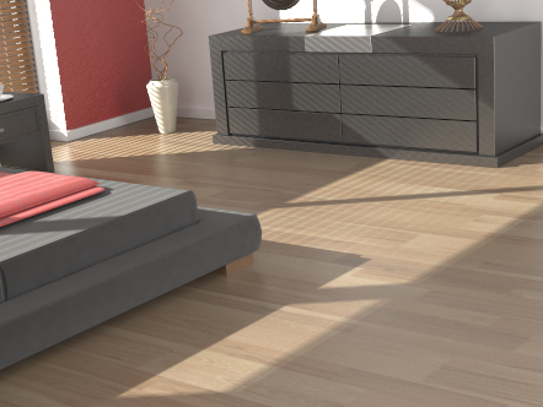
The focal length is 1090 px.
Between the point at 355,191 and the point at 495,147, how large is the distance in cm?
73

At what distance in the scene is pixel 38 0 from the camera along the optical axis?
21.3 feet

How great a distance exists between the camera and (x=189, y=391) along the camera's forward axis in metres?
3.03

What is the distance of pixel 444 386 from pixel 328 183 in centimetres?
230

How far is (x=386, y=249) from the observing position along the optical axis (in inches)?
163

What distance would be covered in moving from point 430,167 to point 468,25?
2.55 feet

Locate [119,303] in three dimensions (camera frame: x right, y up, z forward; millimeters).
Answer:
(-494, -325, 3510)

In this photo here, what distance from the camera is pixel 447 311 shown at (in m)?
3.48

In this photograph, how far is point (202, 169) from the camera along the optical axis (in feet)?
18.5

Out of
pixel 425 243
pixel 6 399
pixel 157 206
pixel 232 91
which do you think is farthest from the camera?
pixel 232 91

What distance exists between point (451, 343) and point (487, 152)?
215 centimetres

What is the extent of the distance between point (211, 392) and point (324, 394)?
0.32 m

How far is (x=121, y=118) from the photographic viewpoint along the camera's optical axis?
697cm

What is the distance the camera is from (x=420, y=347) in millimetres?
3224

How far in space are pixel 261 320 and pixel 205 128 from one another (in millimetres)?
3303

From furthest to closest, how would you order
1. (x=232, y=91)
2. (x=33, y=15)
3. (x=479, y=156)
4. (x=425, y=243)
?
(x=33, y=15) → (x=232, y=91) → (x=479, y=156) → (x=425, y=243)

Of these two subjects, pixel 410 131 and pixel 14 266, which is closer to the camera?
pixel 14 266

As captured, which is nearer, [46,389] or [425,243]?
[46,389]

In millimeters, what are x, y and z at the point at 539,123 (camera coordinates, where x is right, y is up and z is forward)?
(1331, 396, 5567)

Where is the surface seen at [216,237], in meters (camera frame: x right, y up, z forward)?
(-0.20, -0.12, 3.88)

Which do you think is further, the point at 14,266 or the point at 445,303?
the point at 445,303

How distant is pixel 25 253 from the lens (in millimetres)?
3380

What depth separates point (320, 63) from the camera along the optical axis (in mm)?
5676
